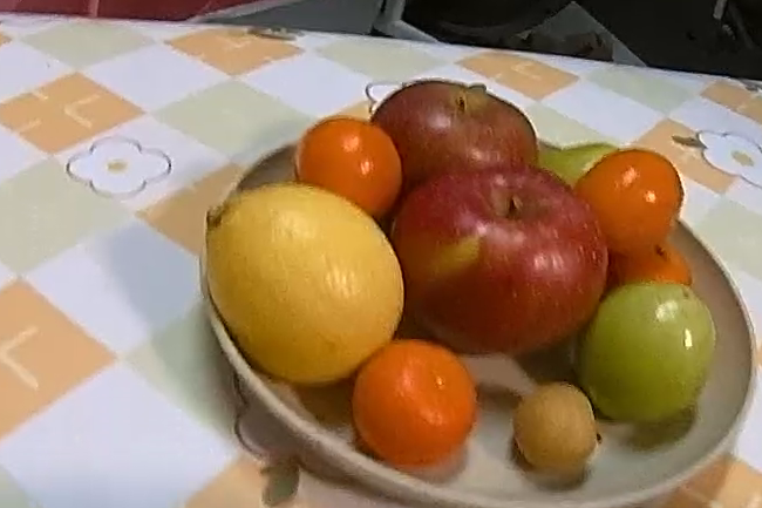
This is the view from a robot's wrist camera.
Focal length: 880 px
in this photo, which way does the green apple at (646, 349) have to slide to end up at the small orange at (412, 401): right or left? -> left
Which vertical direction in the frame gets the lemon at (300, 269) over to the small orange at (412, 401)? -> down
Considering the gripper fingers open to 0.02 metres, is the lemon too wide to fit between them? -> yes
Would a finger opening of 0.019 metres be too small for the green apple? -> yes
Imagine sliding the lemon at (300, 269) to where the green apple at (646, 349) is: how far left/right, up/down and forward/back does it go, by the camera's axes? -> 0.103 metres to the right, then 0.022 metres down, then 0.033 metres forward
